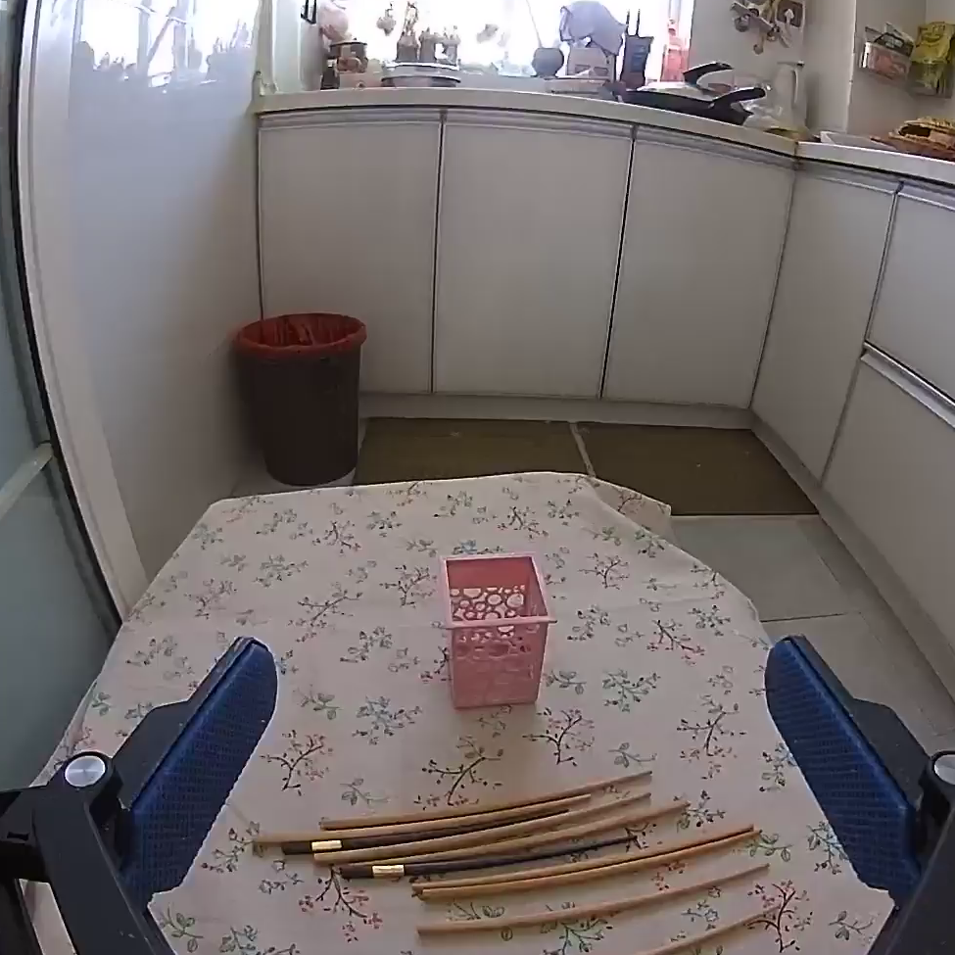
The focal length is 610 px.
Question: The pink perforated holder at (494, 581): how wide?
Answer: 6.8 centimeters

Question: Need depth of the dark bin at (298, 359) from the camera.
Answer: 101.6 centimeters

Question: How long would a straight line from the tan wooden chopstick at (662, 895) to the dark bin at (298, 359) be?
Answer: 98.3 centimeters

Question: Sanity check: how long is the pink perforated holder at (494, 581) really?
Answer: 11.9 centimeters

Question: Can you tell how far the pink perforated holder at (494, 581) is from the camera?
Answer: 47.3 centimeters

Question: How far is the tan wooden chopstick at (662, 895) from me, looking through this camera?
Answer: 31.5 centimeters

